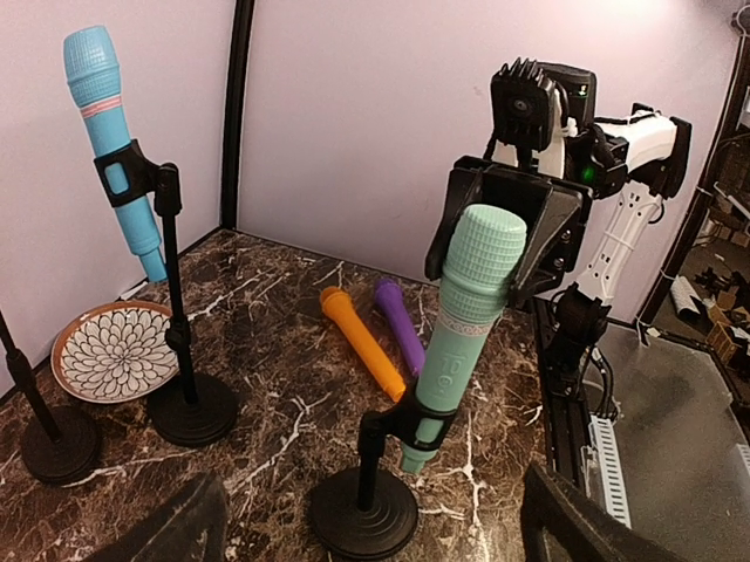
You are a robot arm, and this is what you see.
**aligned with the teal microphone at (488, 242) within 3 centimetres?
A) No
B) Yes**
A

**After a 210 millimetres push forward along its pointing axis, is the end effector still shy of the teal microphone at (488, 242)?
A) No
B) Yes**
A

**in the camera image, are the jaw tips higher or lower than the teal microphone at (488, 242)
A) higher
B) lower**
B

